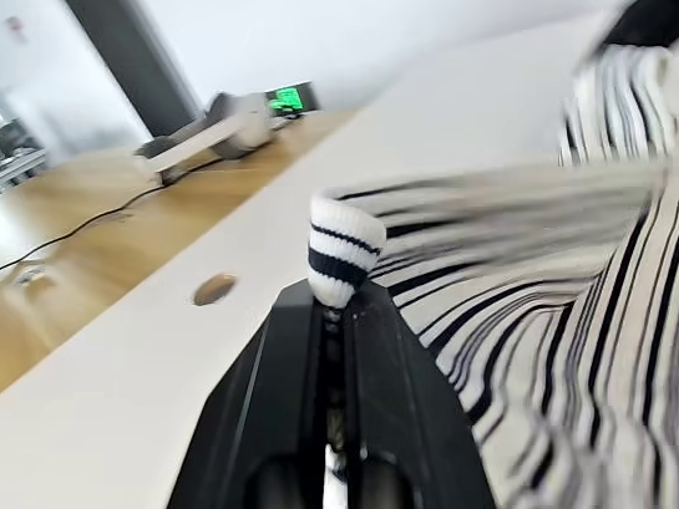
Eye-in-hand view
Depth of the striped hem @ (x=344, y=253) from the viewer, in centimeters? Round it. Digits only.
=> 8
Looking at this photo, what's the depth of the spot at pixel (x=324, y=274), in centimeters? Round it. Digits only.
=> 8
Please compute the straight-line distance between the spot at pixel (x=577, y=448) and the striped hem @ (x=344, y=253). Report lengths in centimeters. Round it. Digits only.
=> 13
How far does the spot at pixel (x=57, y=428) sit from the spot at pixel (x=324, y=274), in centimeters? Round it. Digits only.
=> 32
